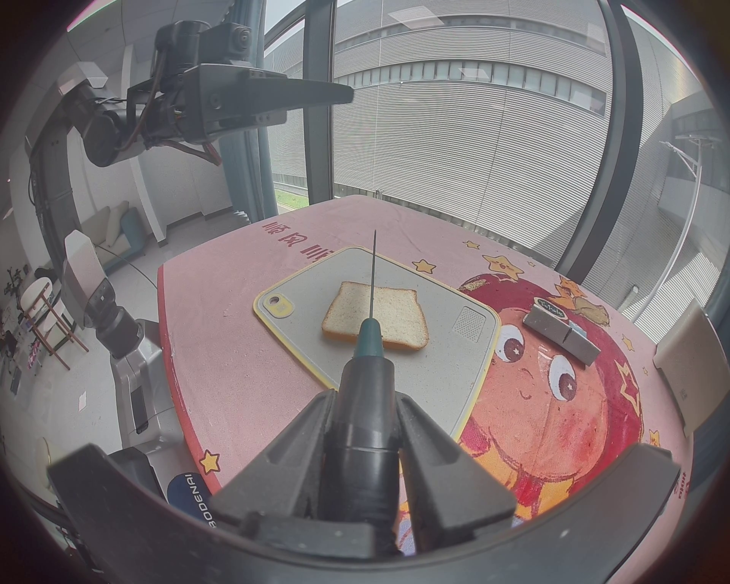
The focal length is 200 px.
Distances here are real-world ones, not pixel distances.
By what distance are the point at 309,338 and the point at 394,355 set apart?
0.085 m

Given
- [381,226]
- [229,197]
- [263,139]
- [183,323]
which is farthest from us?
[229,197]

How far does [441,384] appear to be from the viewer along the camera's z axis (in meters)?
0.159

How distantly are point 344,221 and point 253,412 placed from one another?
38.5 cm

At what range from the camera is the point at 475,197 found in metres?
0.682

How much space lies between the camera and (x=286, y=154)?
1.357 metres

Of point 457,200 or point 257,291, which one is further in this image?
point 457,200

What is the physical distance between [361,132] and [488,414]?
1.213 m

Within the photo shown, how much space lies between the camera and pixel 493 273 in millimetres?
301

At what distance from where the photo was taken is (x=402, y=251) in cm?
33.1

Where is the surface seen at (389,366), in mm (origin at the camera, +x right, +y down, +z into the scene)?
(9, 29, 75)

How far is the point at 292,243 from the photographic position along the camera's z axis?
0.337 m

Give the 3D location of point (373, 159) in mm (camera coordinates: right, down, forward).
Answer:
(43, -699, 919)

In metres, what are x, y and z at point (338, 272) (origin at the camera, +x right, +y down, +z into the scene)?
(-0.037, -0.027, 0.271)

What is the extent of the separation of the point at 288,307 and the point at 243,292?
78mm

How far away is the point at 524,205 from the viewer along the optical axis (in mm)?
559

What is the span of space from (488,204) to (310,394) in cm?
84.8

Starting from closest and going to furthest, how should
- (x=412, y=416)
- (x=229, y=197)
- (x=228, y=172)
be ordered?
(x=412, y=416)
(x=228, y=172)
(x=229, y=197)

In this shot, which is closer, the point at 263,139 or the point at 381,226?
the point at 381,226

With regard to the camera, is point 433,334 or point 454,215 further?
point 454,215

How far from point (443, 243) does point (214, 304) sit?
0.392 meters

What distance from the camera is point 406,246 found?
34.4 centimetres

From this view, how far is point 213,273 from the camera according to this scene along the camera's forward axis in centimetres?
26.8
